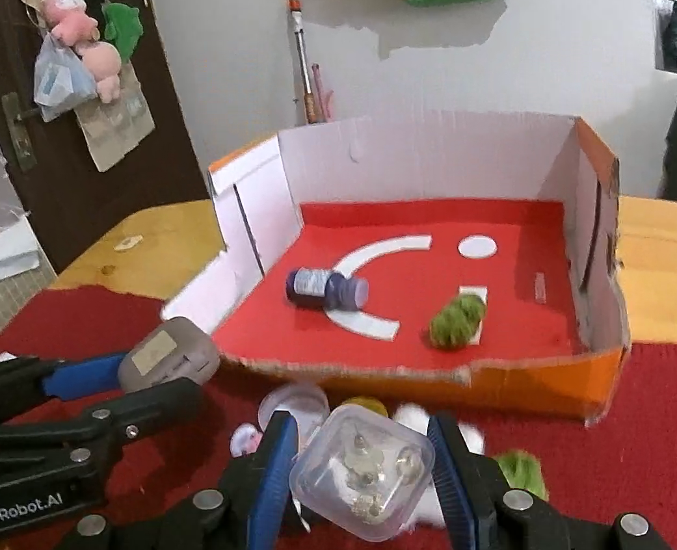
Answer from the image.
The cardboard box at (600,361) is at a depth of 5.7 in.
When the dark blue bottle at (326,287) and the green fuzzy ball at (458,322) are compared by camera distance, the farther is the dark blue bottle.
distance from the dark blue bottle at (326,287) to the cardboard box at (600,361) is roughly 7.4 in
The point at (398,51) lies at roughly 44.9 in from the camera.
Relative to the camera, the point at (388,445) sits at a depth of 4.0 in.
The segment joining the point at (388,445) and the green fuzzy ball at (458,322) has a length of 5.3 in.
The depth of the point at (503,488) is 2.8 in.
